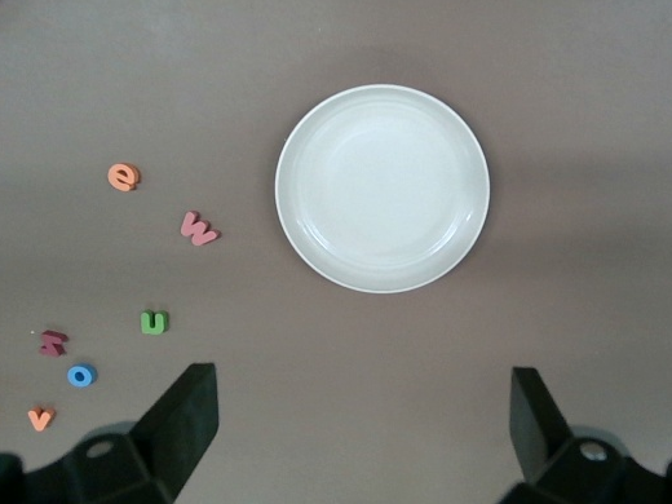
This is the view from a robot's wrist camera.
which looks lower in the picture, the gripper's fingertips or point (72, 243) The gripper's fingertips
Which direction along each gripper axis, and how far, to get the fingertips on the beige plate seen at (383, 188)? Left by 0.1 in, up by 1.2 in, forward by 12.8 in
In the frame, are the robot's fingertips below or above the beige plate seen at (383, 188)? Below
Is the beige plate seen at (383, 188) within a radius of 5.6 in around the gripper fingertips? No
